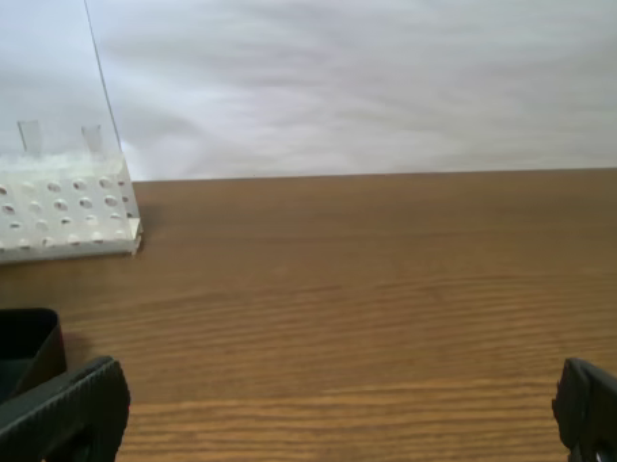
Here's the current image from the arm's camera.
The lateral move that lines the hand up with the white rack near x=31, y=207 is 31cm to the left.
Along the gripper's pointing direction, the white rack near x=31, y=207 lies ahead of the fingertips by 28cm.
